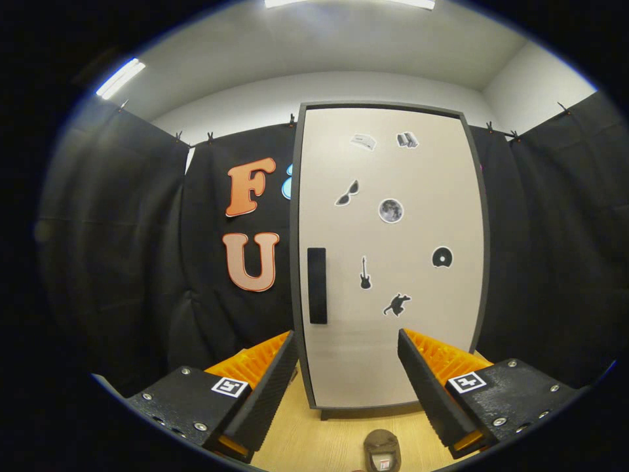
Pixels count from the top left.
From the look of it, the spot at <360, 132> is 0.35 meters from the camera.
Measured from the camera, the spot at <282, 183> is 0.92 meters away.
The depth of the spot at <429, 138> is 0.32 meters.
The depth at the spot at <324, 298> is 0.32 meters.
